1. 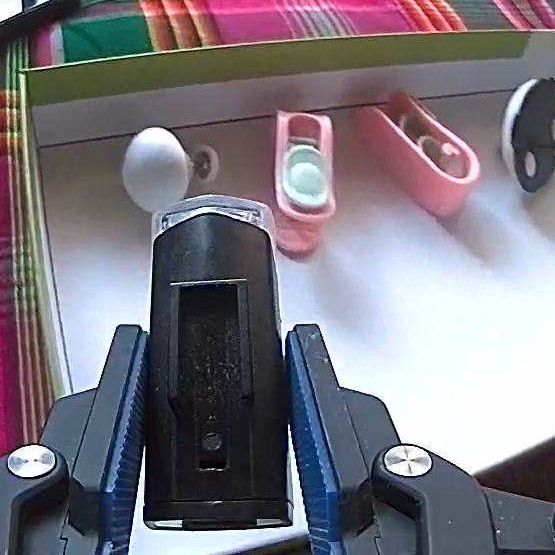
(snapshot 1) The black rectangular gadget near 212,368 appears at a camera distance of 0.11 meters.
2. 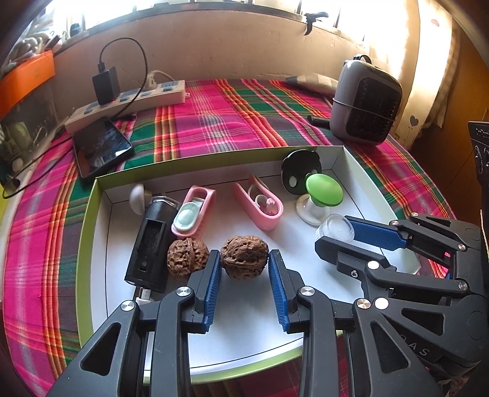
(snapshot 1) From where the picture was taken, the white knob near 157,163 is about 0.18 meters away.
